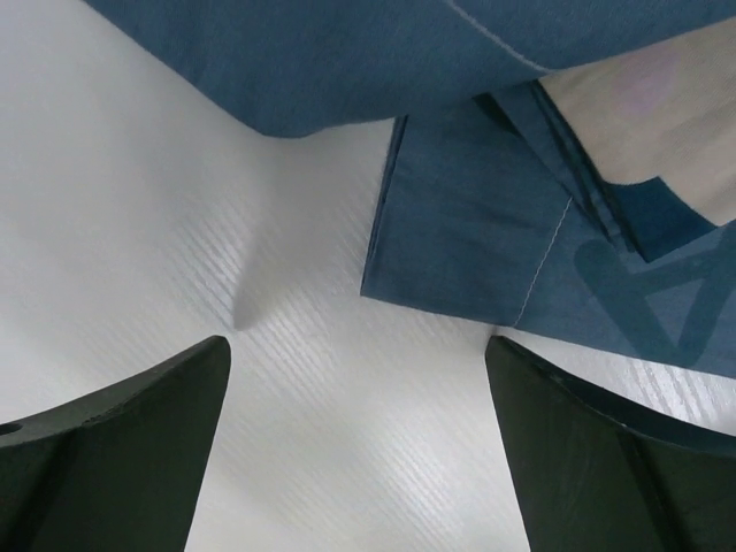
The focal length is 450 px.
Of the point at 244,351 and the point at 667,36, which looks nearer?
the point at 667,36

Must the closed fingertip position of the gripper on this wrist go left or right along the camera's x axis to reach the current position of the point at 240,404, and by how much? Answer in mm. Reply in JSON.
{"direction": "left", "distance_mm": 45}

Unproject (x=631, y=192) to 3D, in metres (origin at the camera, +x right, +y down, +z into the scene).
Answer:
(0.057, -0.019, 0.097)

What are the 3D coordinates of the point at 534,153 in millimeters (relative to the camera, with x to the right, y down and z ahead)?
(41, -31, 111)

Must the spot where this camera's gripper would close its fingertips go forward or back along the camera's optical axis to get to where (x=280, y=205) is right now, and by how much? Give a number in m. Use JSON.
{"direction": "back", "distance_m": 0.021}

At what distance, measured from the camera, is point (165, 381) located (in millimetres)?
100

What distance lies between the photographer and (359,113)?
100 mm

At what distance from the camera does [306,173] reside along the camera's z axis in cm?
12.3

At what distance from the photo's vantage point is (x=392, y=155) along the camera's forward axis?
0.116 metres

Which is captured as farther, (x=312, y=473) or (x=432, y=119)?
(x=312, y=473)

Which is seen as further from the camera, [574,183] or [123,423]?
[574,183]

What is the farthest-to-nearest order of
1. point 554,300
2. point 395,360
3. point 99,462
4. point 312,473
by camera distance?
point 312,473 → point 395,360 → point 554,300 → point 99,462

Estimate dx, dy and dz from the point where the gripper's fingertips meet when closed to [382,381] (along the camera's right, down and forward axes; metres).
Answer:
(0.009, 0.016, 0.010)

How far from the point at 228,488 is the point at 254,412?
0.172 feet

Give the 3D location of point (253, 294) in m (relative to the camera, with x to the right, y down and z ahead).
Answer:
(-0.037, 0.005, 0.145)

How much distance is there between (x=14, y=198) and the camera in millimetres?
134

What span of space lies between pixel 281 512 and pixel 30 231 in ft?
0.501

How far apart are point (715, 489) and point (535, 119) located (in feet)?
0.248

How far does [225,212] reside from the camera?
0.429 ft

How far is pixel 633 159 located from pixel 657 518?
68 mm

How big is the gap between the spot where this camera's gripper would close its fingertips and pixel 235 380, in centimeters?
5.0

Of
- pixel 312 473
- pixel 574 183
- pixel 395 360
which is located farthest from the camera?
pixel 312 473

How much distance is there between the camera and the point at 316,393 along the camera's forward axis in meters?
0.165

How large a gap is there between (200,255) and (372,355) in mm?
64

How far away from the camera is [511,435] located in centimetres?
12.4

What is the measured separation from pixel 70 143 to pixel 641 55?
5.54 inches

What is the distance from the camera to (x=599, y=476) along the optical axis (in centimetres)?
7.8
